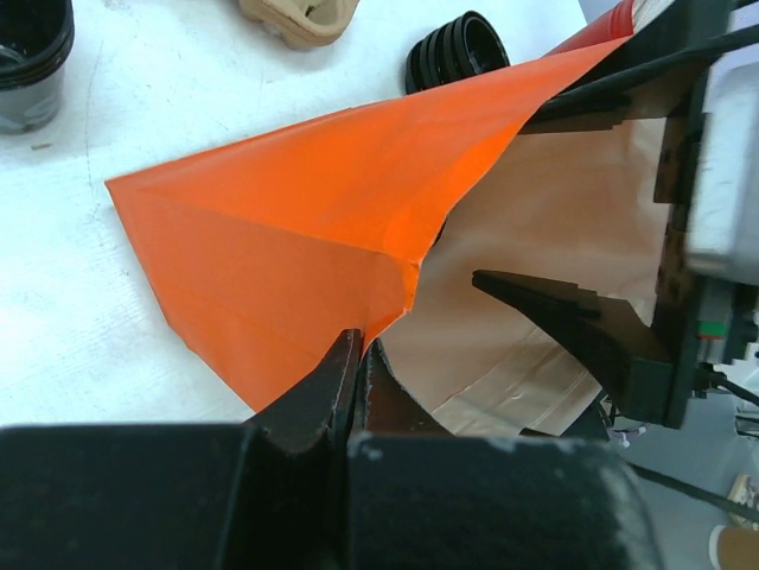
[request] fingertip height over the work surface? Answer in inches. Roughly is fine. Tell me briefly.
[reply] The tool tip's height over the work surface is 10 inches.
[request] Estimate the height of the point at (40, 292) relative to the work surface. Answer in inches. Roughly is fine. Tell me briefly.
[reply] The point at (40, 292) is 0 inches above the work surface.
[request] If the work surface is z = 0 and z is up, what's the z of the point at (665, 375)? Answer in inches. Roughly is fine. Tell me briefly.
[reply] Measured up from the work surface, the point at (665, 375) is at 12 inches.
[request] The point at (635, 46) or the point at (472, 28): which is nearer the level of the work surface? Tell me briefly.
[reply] Of the point at (635, 46) and the point at (472, 28), the point at (472, 28) is lower.
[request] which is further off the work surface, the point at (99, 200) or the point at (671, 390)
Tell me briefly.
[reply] The one that's higher is the point at (671, 390).
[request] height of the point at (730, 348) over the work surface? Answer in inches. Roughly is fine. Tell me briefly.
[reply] Measured up from the work surface, the point at (730, 348) is at 12 inches.
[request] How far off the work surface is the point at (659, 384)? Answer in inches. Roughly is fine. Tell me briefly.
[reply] Relative to the work surface, the height of the point at (659, 384) is 12 inches.
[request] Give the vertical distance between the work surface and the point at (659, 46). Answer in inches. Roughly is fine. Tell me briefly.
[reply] Relative to the work surface, the height of the point at (659, 46) is 12 inches.
